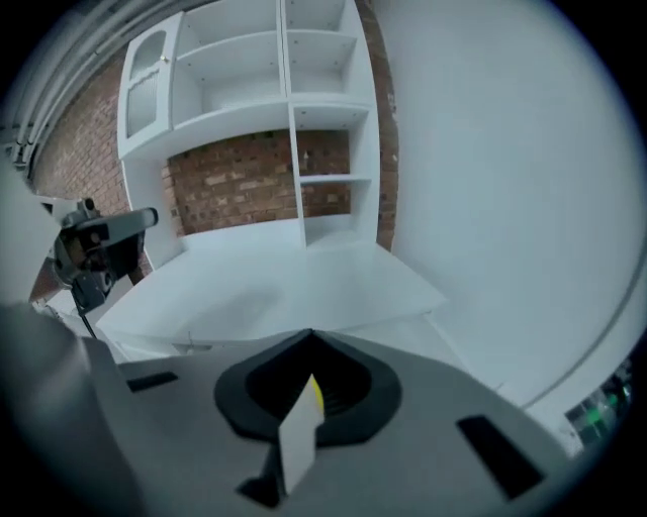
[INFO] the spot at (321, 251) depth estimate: 53.9 cm
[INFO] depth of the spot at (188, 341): 22.5 cm
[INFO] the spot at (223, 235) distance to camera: 69.3 cm
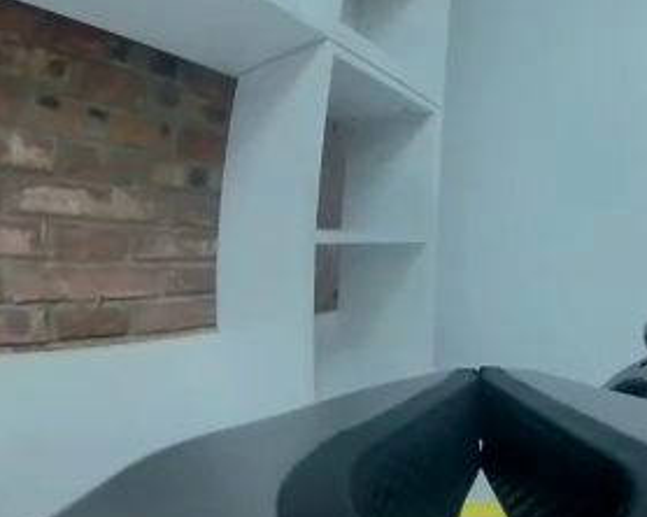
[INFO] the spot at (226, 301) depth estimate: 57.5 cm
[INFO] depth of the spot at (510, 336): 79.2 cm
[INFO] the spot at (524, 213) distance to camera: 74.7 cm
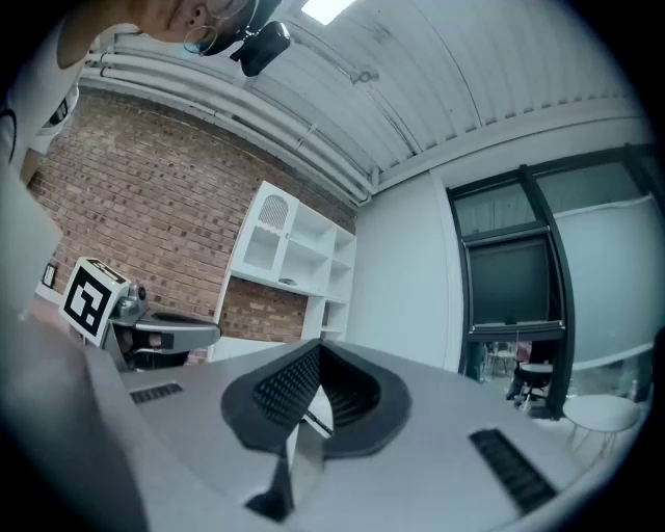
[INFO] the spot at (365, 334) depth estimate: 146.7 cm
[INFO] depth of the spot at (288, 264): 128.3 cm
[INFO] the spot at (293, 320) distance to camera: 132.2 cm
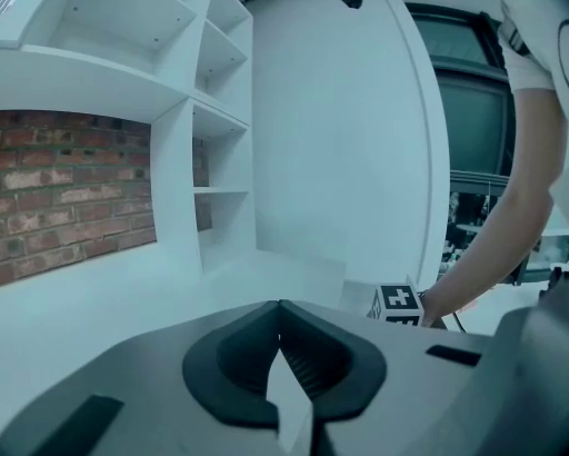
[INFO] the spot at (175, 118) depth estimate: 36.4 cm
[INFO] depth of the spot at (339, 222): 82.6 cm
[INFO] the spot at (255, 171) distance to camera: 95.4 cm
